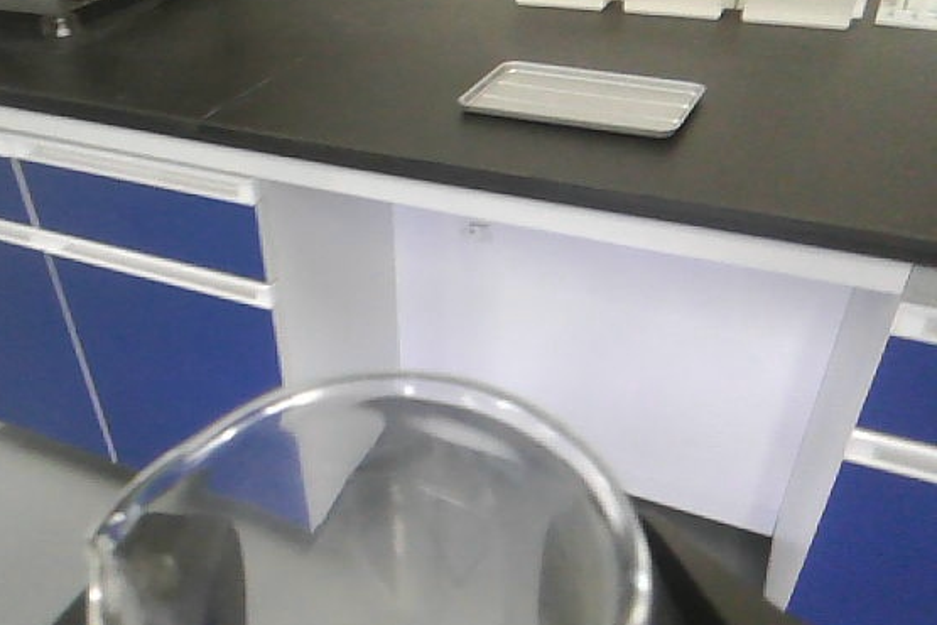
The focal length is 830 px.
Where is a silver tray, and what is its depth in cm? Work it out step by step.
Location: (574, 97)
Edges: (477, 84), (689, 111)
Size in the image = √((689 − 477)² + (111 − 84)²) = 214 px
Real size ≈ 23.8 cm
Distance = focal length × real size ÷ size in the image = 830 × 23.8 ÷ 214 = 92.3 cm
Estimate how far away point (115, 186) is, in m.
1.085
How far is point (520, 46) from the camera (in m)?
1.084
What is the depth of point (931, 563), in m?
0.842
